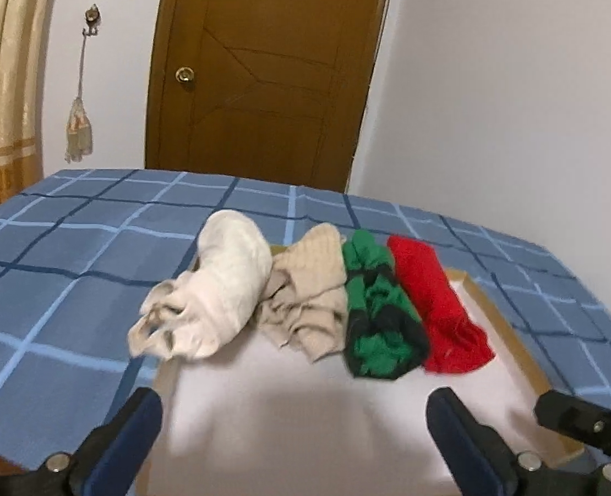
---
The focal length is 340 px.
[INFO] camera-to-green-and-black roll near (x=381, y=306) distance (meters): 0.25
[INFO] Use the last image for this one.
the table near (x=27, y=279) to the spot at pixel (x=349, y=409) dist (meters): 0.33
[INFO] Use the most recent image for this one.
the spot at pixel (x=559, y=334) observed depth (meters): 0.35
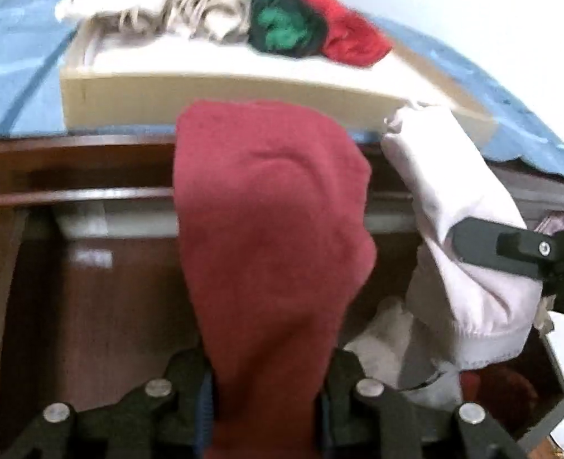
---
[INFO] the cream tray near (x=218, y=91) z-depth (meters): 0.17
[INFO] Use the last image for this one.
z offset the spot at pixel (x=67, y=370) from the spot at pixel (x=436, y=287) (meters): 0.06
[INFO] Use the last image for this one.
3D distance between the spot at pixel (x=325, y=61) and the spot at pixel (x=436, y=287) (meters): 0.24
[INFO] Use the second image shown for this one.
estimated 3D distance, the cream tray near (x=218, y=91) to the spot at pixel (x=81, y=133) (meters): 0.08
